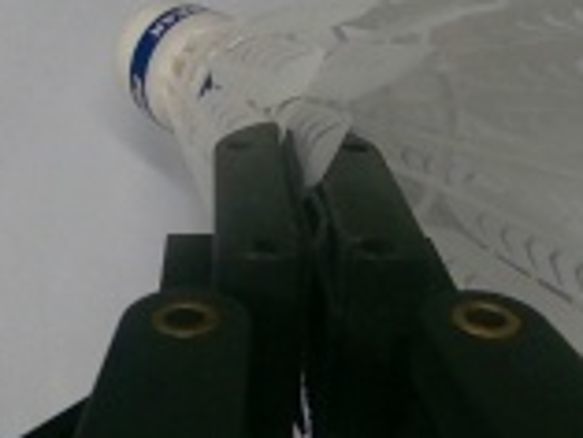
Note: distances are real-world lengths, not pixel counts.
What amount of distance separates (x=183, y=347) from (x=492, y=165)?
7.0 cm

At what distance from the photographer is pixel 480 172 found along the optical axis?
0.124 m

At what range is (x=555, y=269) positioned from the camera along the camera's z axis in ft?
0.396

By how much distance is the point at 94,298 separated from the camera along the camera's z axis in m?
0.167

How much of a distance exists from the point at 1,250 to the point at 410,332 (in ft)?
0.416

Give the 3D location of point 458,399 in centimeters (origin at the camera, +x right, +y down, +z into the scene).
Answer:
(1.3, 1.4, 6.5)

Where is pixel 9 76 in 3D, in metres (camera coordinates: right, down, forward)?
(-0.071, -0.036, 0.197)

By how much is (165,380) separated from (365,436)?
0.025m

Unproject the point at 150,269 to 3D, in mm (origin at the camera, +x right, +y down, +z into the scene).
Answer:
(-29, 10, 166)

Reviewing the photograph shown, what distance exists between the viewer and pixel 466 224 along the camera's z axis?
12.2cm

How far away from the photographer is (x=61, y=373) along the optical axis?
6.42 inches

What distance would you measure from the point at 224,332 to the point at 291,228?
0.017 m

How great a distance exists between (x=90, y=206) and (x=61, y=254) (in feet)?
0.040

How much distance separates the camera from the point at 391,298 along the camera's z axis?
7.9 cm

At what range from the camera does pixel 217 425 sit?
0.061 meters

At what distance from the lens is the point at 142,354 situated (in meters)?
0.068

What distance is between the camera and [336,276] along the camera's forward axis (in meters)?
0.081

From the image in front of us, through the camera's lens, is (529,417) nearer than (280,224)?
Yes

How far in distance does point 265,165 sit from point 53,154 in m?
0.100
